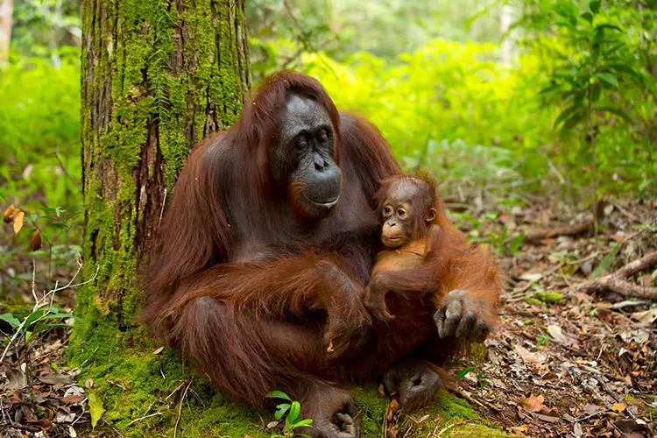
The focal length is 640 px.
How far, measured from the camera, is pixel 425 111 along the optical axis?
7984 millimetres

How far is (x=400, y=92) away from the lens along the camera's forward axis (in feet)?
27.0

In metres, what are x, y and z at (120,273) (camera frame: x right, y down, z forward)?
(-1.15, 0.30, 3.54)

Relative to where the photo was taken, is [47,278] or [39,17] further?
[39,17]

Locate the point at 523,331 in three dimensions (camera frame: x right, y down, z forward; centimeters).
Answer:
(127, 73, 420)

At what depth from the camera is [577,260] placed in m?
5.22

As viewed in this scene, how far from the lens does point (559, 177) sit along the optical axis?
6.50m

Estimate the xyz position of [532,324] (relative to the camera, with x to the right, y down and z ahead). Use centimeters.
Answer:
(137, 71, 434)

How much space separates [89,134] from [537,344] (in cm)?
296

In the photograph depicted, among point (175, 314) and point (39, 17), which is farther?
point (39, 17)

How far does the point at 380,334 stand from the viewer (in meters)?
3.13

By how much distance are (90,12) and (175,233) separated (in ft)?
4.59

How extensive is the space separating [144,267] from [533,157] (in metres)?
5.09

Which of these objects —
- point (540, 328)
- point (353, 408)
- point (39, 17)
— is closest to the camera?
point (353, 408)

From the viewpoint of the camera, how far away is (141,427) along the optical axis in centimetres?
313

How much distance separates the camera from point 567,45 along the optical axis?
6.43 metres

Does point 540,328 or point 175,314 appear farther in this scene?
point 540,328

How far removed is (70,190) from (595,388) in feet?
16.5

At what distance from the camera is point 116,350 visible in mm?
3506

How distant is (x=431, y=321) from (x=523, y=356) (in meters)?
1.04

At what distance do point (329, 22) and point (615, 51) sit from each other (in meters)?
13.2

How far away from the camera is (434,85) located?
822 centimetres

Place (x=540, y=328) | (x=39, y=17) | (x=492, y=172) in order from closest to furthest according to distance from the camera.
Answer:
(x=540, y=328) → (x=492, y=172) → (x=39, y=17)
